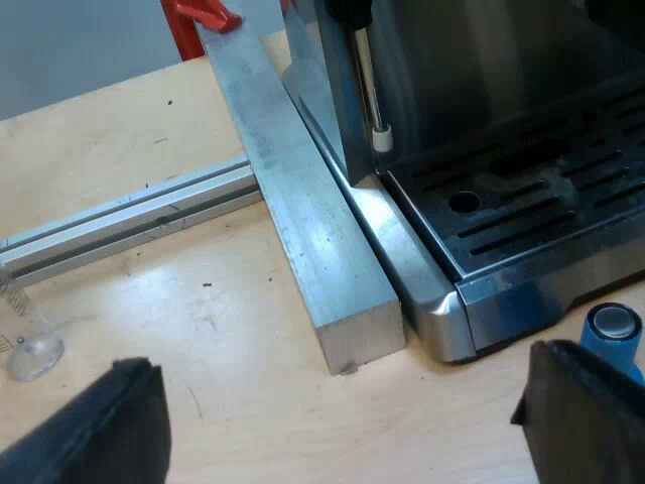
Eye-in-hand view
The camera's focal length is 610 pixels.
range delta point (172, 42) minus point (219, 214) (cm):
23.5
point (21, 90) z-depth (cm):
80.8
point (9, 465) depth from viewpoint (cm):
7.0
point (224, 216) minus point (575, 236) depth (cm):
16.2
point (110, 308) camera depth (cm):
46.2
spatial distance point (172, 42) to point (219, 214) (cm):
33.9
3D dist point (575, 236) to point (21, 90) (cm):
74.2
